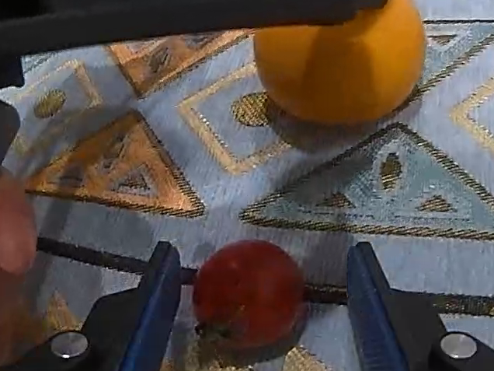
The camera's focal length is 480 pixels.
Can the hand, opened 5cm, get around the small red fruit at pixel <252, 296>? yes
